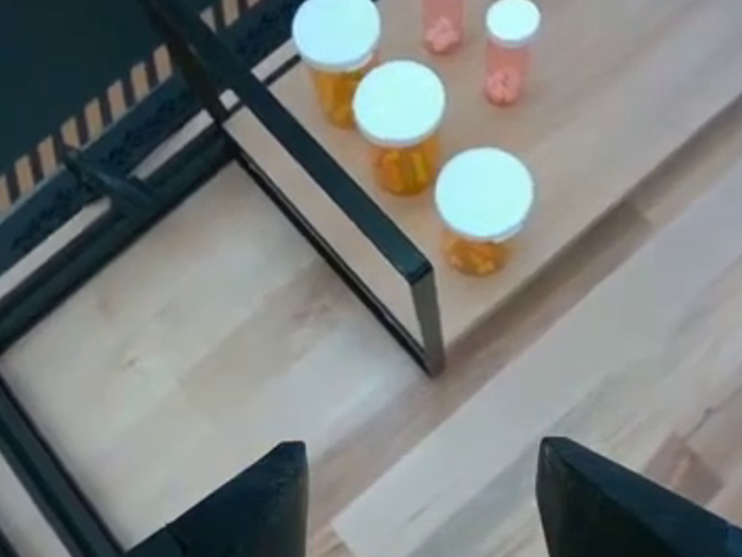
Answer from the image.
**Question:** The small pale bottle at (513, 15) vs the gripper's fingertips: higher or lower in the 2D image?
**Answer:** higher

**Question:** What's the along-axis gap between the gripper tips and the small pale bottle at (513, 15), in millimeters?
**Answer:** about 283 millimeters

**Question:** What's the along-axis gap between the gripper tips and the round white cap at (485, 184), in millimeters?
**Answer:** about 231 millimeters

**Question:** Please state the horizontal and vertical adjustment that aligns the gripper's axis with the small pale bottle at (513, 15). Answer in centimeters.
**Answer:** right: 6.7 centimeters and up: 9.8 centimeters

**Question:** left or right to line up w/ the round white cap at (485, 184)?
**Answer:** right

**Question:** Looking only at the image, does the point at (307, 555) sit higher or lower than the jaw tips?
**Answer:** lower

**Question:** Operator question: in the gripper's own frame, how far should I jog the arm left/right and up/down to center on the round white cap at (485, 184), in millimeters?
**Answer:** right: 49 millimeters and up: 20 millimeters

